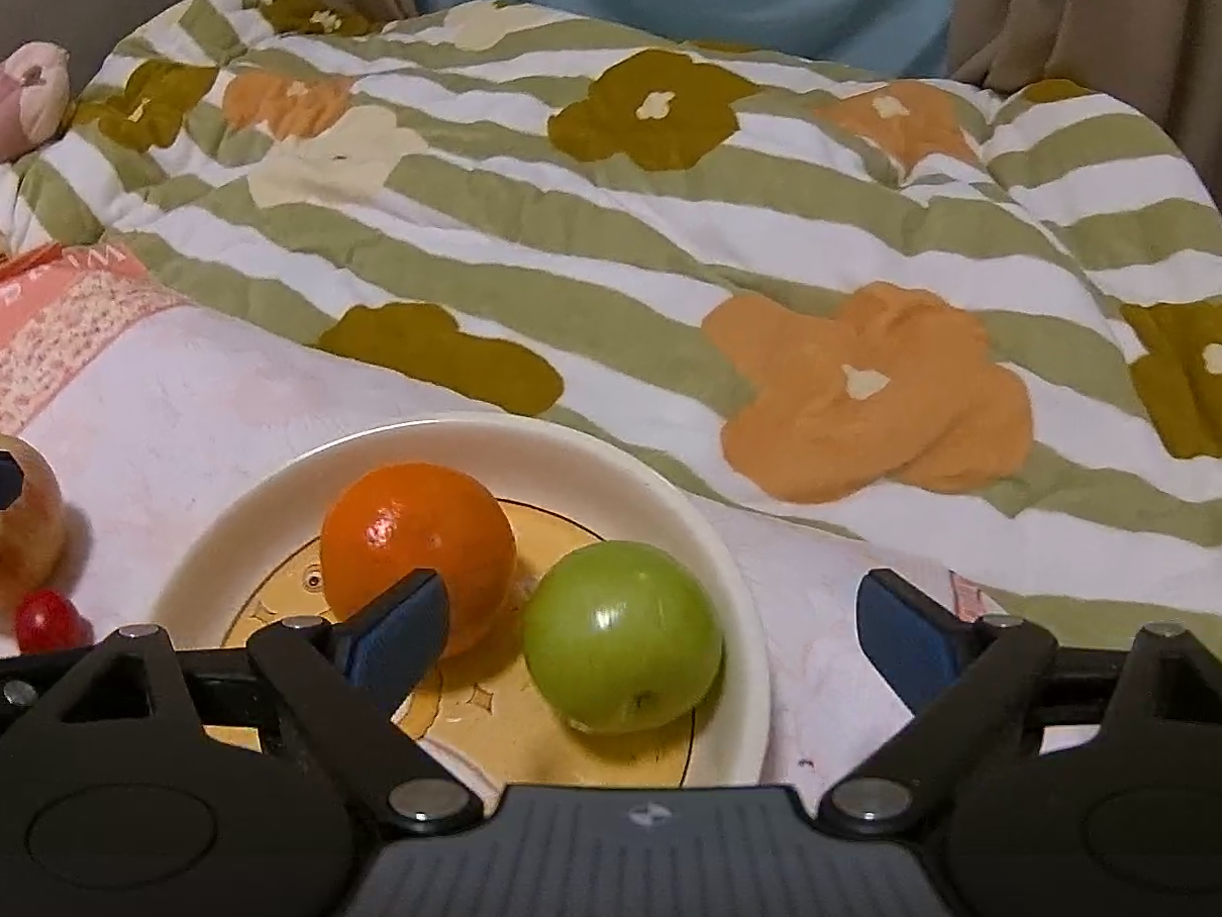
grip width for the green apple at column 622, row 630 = 53 mm
